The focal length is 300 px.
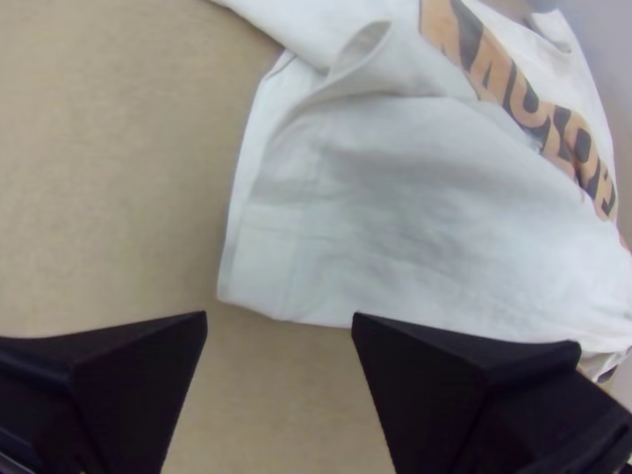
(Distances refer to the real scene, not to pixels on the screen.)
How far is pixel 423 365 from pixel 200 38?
0.18m

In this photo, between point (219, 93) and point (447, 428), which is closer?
point (447, 428)

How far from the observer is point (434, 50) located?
5.68 inches

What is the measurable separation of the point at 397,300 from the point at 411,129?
87 millimetres

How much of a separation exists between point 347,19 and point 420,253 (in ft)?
0.42

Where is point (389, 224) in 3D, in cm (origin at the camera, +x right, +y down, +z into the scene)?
(3.7, -0.6, 15.0)

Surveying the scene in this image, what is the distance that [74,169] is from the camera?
0.12 metres

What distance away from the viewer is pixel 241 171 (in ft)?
0.47

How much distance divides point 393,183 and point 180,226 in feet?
0.35

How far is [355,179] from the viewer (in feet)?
0.47

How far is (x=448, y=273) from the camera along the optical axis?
153mm

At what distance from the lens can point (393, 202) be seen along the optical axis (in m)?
0.15

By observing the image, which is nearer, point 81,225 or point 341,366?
point 81,225

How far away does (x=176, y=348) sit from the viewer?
7.5 cm

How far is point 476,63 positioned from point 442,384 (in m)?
0.20

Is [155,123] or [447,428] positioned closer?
[447,428]

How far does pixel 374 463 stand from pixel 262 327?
148 millimetres

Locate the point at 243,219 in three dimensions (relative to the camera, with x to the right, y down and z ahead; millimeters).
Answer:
(-35, -8, 144)

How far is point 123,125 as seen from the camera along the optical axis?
0.13 m

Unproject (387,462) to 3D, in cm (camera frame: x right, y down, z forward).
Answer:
(6.2, 17.3, 18.3)

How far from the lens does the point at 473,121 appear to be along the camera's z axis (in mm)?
133
